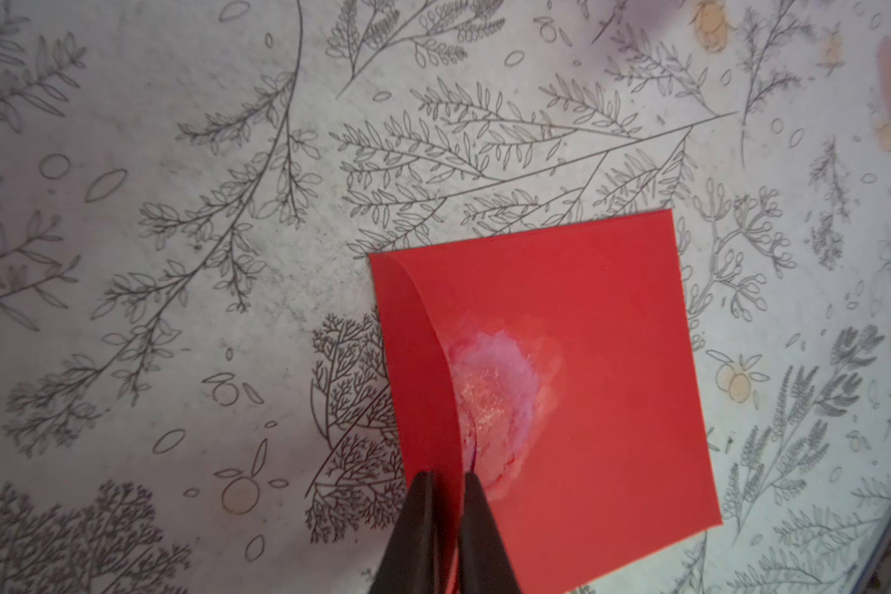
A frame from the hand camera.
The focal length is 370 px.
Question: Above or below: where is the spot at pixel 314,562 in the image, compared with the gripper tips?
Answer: below

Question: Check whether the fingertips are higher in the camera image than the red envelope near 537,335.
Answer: no

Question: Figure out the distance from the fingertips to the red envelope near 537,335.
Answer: 4.4 cm

